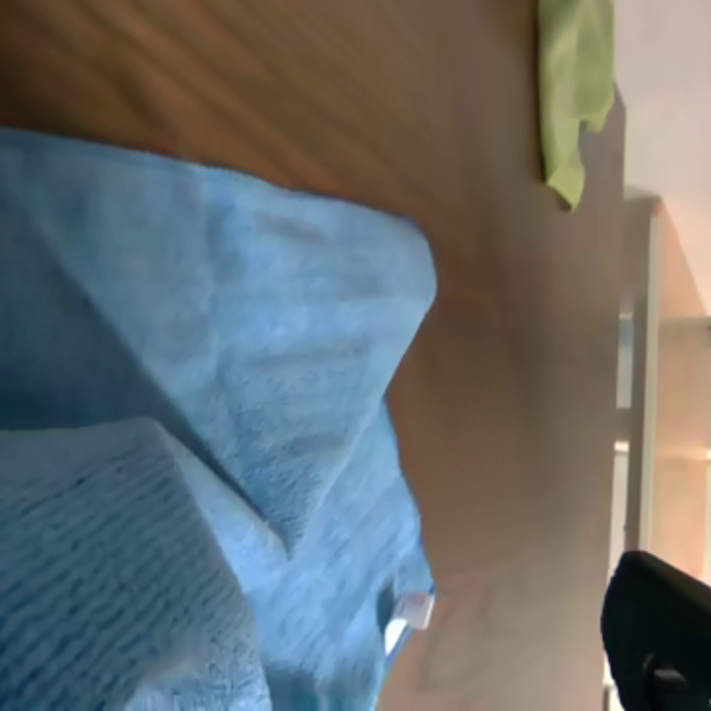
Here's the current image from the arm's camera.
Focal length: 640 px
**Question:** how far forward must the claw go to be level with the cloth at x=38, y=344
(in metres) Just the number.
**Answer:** 0.074

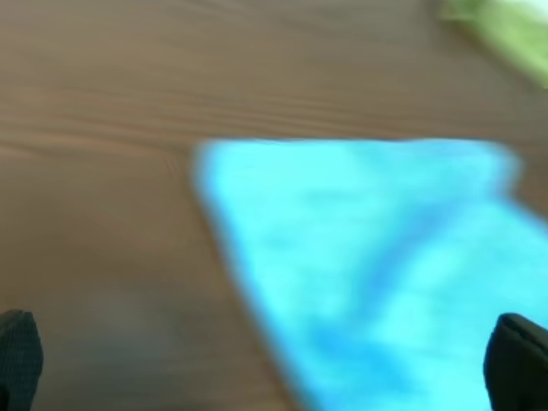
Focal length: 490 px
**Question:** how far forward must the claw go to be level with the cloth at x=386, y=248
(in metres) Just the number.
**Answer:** 0.205

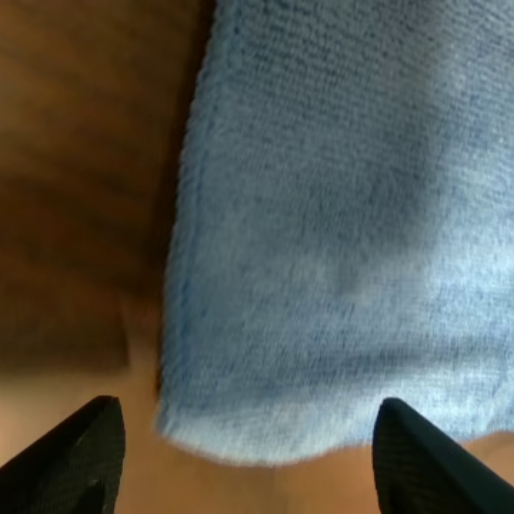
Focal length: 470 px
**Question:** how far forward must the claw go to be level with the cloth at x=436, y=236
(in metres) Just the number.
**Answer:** 0.049

